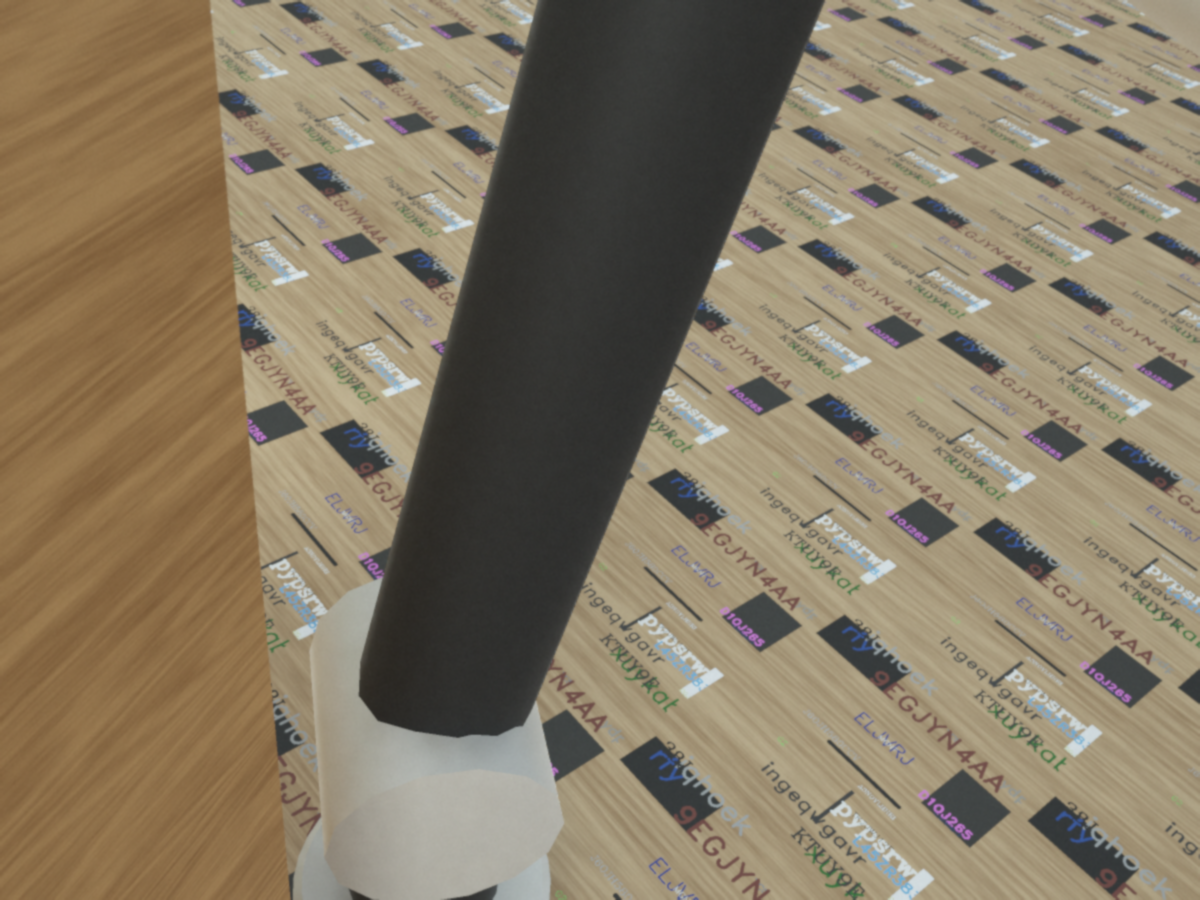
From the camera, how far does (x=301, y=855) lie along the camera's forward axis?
57.3 cm

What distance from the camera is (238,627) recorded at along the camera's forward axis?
0.866 feet

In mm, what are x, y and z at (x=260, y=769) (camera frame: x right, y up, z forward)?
(-82, -78, 302)

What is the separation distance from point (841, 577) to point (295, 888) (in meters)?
0.392

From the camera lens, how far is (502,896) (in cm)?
56.7

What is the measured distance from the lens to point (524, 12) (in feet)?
4.616

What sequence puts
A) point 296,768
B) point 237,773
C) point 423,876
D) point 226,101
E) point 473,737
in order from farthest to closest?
point 226,101 > point 296,768 > point 423,876 > point 473,737 > point 237,773

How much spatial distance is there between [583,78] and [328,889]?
1.331ft

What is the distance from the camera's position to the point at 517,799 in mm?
457

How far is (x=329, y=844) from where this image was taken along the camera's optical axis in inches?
17.69

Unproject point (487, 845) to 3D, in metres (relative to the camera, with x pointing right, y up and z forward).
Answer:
(-0.043, -0.151, 0.474)

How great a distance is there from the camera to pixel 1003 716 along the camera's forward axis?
0.726m

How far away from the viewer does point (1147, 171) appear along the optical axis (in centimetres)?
129.1

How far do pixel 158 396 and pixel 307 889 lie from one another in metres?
0.412

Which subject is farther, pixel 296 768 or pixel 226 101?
pixel 226 101

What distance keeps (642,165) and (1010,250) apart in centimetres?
91.1

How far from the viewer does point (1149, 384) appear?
3.280ft

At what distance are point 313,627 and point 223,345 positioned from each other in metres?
0.519

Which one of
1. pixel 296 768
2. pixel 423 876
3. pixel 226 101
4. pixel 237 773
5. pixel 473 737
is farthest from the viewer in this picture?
pixel 226 101

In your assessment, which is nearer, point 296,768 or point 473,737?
point 473,737

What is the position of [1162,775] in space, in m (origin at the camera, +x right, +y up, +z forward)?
(0.320, -0.185, 0.707)

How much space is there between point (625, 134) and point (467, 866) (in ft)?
0.995
